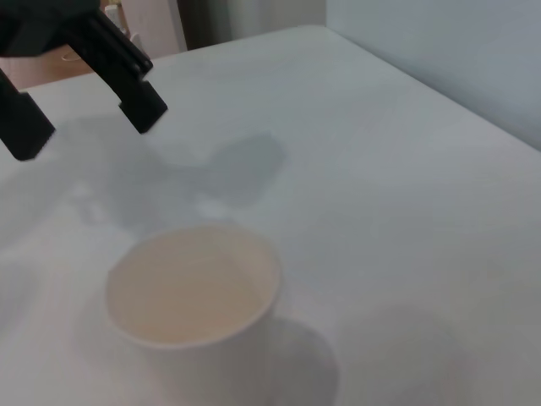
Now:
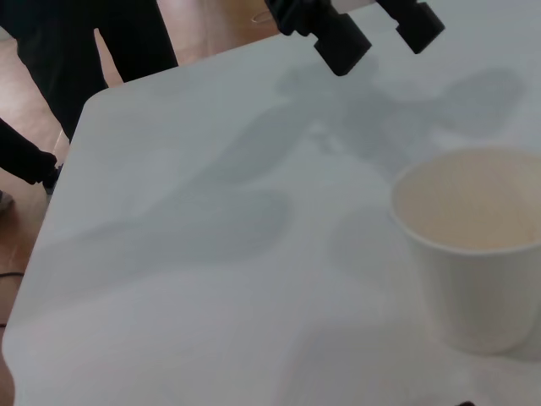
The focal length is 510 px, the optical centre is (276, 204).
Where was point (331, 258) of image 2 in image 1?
[79, 346]
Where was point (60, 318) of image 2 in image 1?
out of view
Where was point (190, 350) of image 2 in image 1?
out of view
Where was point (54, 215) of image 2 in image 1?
out of view
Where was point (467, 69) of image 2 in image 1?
[240, 134]
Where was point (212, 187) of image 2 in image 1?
out of view
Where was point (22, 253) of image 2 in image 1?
out of view
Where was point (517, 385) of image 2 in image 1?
out of view
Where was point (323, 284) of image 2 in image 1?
[64, 379]
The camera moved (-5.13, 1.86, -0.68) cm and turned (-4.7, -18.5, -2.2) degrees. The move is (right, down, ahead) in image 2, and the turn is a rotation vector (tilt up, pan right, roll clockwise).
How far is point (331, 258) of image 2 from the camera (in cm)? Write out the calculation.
In image 1: (79, 346)
Lens distortion: small
Without the rotation = (79, 346) rotated by (4.7, 18.5, 2.2) degrees = (251, 290)
Shift in x = 251 − 331 = -80 px
Pixels from centre = 251 − 276 = -25 px
Depth = (focal length × move right − pixels from centre × move ahead) ÷ shift = (510 × (-5.13) − (-25) × (-0.68)) ÷ (-80) = (-2616.3 − 17) ÷ (-80) = -2633.3 ÷ (-80) = 32.9 cm
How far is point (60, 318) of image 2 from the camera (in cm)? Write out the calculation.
In image 1: out of view, so can't triangulate
Depth by eye ≈ 35.2 cm
